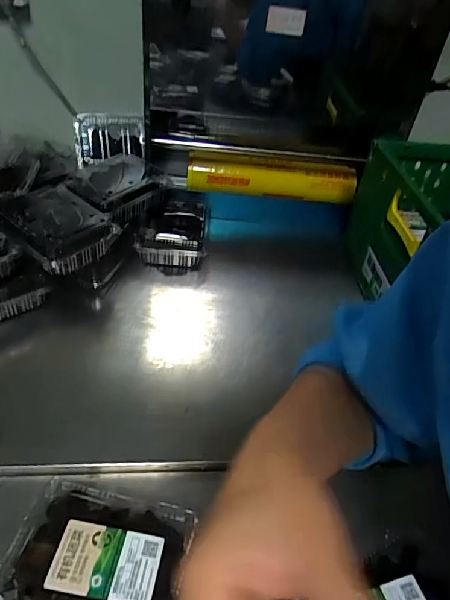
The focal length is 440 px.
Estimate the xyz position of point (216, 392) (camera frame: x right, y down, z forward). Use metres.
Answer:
(-0.011, 0.131, 0.614)

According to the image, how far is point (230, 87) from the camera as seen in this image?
54.36 inches

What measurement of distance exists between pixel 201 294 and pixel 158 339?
12.7 cm

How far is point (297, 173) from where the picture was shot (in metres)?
0.985

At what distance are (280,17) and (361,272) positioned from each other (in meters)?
0.448

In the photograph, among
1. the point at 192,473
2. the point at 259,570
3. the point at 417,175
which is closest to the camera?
the point at 259,570

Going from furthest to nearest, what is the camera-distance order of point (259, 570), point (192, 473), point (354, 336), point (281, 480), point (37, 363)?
point (37, 363) → point (192, 473) → point (354, 336) → point (281, 480) → point (259, 570)

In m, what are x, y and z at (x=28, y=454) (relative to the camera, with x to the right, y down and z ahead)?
(-0.253, 0.199, 0.559)

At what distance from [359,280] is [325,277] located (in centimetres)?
6.5

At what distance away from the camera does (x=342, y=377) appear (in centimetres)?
32.3

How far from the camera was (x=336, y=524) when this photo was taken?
167mm

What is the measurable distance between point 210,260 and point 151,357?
0.250 m

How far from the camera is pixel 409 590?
388 mm

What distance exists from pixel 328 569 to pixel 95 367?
0.522 metres

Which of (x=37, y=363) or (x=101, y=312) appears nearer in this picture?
(x=37, y=363)

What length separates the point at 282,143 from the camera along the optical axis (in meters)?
1.073

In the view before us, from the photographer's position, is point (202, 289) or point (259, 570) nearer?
point (259, 570)

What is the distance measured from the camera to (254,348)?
0.678m

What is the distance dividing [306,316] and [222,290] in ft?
0.503

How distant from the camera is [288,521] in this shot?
17.0 cm

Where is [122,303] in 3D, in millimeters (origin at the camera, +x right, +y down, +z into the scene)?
(-170, 6, 723)

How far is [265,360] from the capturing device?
2.179ft

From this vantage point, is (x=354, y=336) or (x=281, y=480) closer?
(x=281, y=480)
